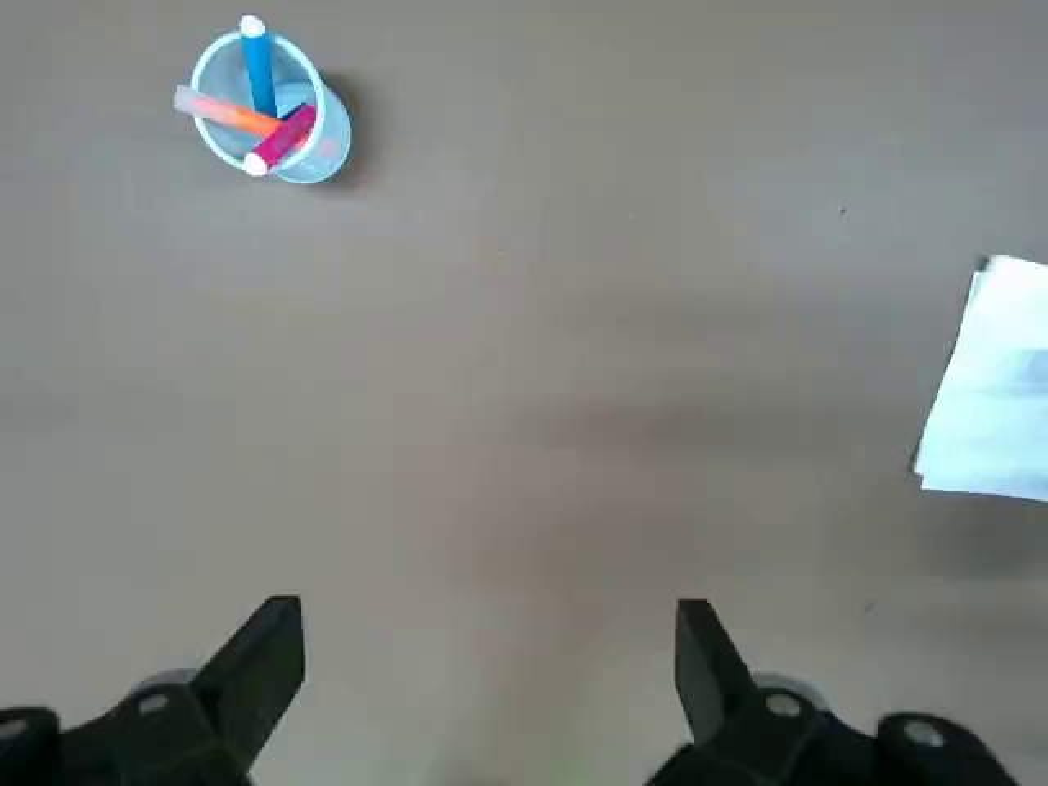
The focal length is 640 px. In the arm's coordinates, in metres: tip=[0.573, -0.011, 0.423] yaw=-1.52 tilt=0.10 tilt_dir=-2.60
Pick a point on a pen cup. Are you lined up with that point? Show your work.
Pen cup: at (220, 72)
Going straight down, the gripper lands at: (504, 359)
Offset right in the image ≈ -0.195 m
Offset up in the image ≈ 0.216 m
Image right, in the arm's axes = (cos(yaw), sin(yaw)) = (cos(-1.52), sin(-1.52)) = (0.051, -0.999)
Image up, in the arm's axes = (-sin(yaw), cos(yaw)) = (0.999, 0.051)
Move = offset right · image right + offset up · image up = -0.195 · (0.051, -0.999) + 0.216 · (0.999, 0.051) = (0.206, 0.206) m
New position = tip + move = (0.573, -0.011) + (0.206, 0.206) = (0.779, 0.195) m
Length of the move = √(0.206² + 0.206²) = 0.291 m
Lined up (within 0.02 m)? 0.291 ≥ 0.02, so no
